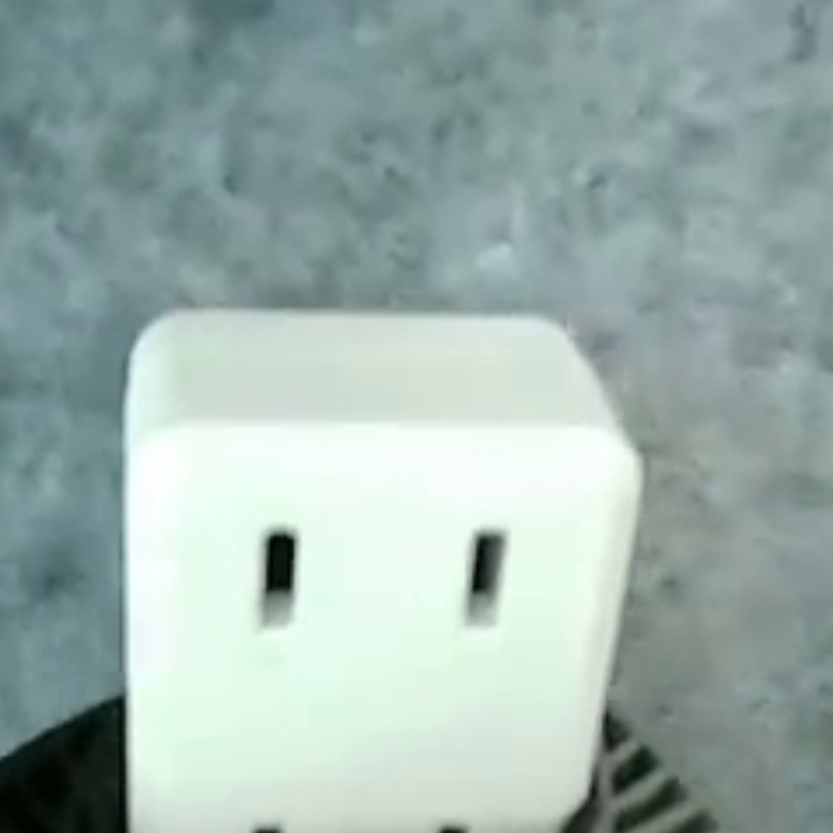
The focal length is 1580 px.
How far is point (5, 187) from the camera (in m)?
0.103
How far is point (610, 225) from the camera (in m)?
0.107
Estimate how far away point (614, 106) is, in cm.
10.3
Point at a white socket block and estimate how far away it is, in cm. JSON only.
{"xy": [376, 505], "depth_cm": 9.8}
